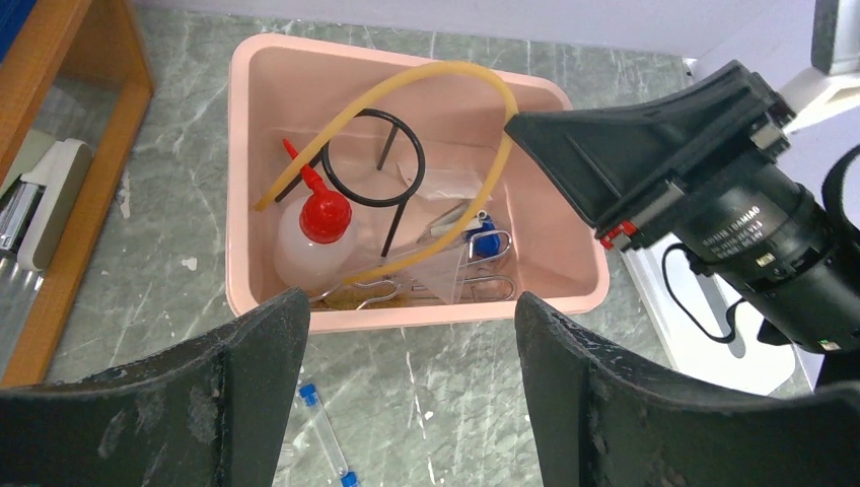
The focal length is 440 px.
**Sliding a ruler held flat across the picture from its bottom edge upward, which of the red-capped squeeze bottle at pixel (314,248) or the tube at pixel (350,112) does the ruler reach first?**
the red-capped squeeze bottle

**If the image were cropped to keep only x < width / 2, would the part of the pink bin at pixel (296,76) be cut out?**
no

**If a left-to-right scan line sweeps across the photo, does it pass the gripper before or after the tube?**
after

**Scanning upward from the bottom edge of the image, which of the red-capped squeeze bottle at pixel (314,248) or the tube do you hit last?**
the tube

